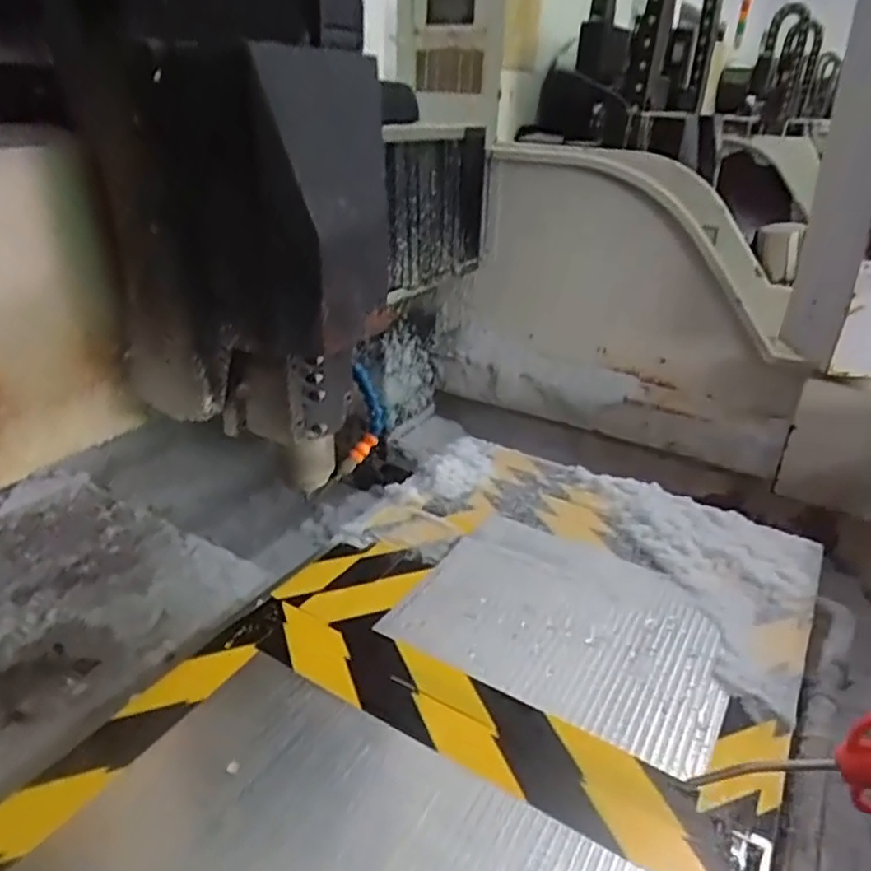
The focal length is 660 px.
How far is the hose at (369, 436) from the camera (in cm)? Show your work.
Edges: (359, 361), (341, 478)
Actual size: about 12.8 cm
Apparent size = sqrt((359 - 341)^2 + (478 - 361)^2) = 118 px
Depth = focal length * actual size / apparent size = 660 * 12.8 / 118 = 71.6 cm
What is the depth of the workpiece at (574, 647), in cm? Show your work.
Edges: (394, 606), (711, 760)
Actual size: about 36.3 cm
Apparent size = sqrt((711 - 394)^2 + (760 - 606)^2) = 352 px
Depth = focal length * actual size / apparent size = 660 * 36.3 / 352 = 68.1 cm
